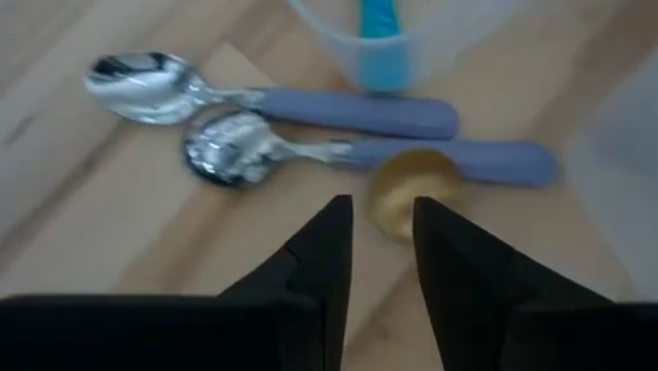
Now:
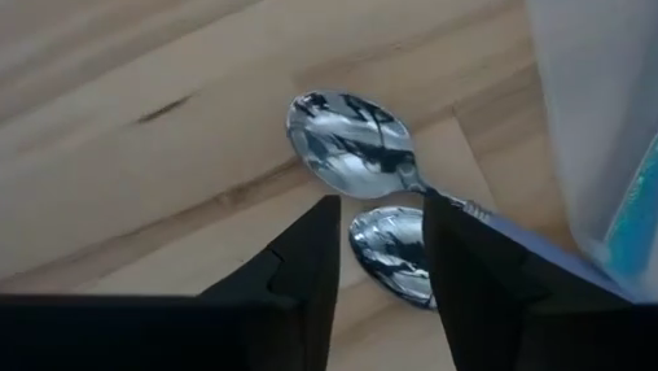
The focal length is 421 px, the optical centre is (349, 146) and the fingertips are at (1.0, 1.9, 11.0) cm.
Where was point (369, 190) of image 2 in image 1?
[181, 114]
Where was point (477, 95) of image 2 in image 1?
[236, 19]
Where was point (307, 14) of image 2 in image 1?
[102, 21]
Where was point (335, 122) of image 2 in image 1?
[137, 77]
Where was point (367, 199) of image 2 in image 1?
[182, 121]
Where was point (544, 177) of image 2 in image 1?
[308, 51]
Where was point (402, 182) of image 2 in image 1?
[198, 98]
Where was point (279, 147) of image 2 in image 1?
[108, 118]
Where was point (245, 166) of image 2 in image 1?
[87, 142]
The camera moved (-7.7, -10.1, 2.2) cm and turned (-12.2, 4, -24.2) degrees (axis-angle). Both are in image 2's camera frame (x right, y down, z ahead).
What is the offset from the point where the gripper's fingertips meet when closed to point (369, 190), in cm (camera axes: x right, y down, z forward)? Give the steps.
In image 1: (181, 114)
Lens distortion: small
With the camera's turn undone = (181, 114) rotated by (12.2, -4, 24.2) degrees = (186, -59)
Parallax in y = -59 - 190 = -249 px
Pixels from centre = -59 - 146 = -205 px
Depth = (focal length * move down - pixels from centre * move ahead) / parallax = (421 * (-10.1) - (-205) * 2.2) / (-249) = (-4252.1 - (-451)) / (-249) = -3801.1 / (-249) = 15.3 cm
Right of the camera = (x - centre x) * depth / focal length = (369 - 349) * 15.3 / 421 = 0.7 cm
Down from the camera = (y - centre y) * depth / focal length = (190 - 146) * 15.3 / 421 = 1.6 cm
From the fingertips = (right, down, depth) - fingertips = (0.7, 1.6, 15.3) - (1.0, 1.9, 11.0) = (-0.3, -0.3, 4.3) cm
If I closed now, would that point be between the fingertips? no
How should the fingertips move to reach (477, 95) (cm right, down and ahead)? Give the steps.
In image 1: (236, 19)
Lens distortion: small
With the camera's turn undone = (236, 19) rotated by (12.2, -4, 24.2) degrees = (281, -136)
Parallax in y = -136 - 95 = -231 px
Pixels from centre = -136 - 146 = -282 px
Depth = (focal length * move down - pixels from centre * move ahead) / parallax = (421 * (-10.1) - (-282) * 2.2) / (-231) = (-4252.1 - (-620.4)) / (-231) = -3631.7 / (-231) = 15.7 cm
Right of the camera = (x - centre x) * depth / focal length = (477 - 349) * 15.7 / 421 = 4.8 cm
Down from the camera = (y - centre y) * depth / focal length = (95 - 146) * 15.7 / 421 = -1.9 cm
From the fingertips = (right, down, depth) - fingertips = (4.8, -1.9, 15.7) - (1.0, 1.9, 11.0) = (3.8, -3.8, 4.7) cm
If I closed now, would that point be between the fingertips? no
